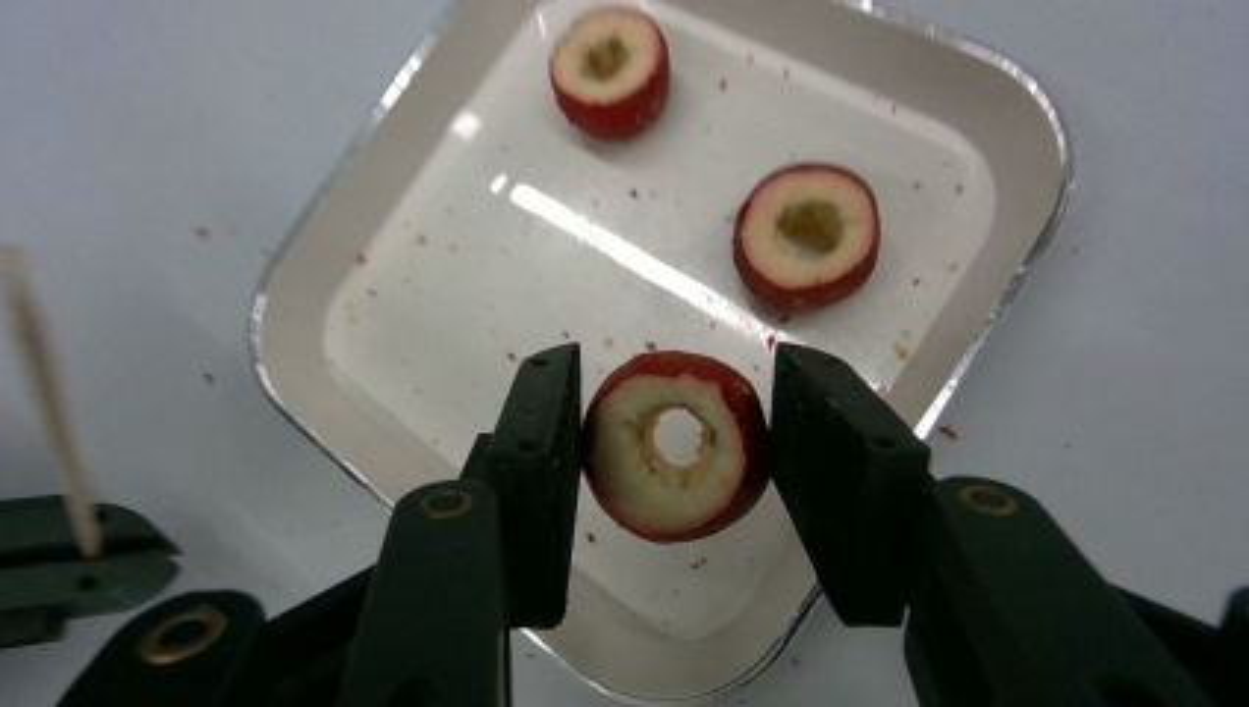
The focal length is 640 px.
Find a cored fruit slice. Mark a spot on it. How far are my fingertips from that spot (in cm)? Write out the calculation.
Where the fingertips would meet: pixel (674, 390), depth ≈ 11.2 cm
Cored fruit slice: pixel (608, 57), depth ≈ 15.4 cm
Forward = object depth − fingertip depth = 15.4 − 11.2 = 4.2 cm
Right of the fingertips ≈ -1.2 cm
Down from the fingertips ≈ -7.8 cm
Straight-line distance = √(forward² + right² + down²) = √(4.2² + (-1.2)² + (-7.8)²) = 8.9 cm
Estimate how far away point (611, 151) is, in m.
0.164
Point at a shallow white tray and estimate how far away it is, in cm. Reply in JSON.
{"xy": [502, 240], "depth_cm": 16.7}
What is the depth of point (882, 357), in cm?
13.7
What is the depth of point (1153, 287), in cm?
13.0
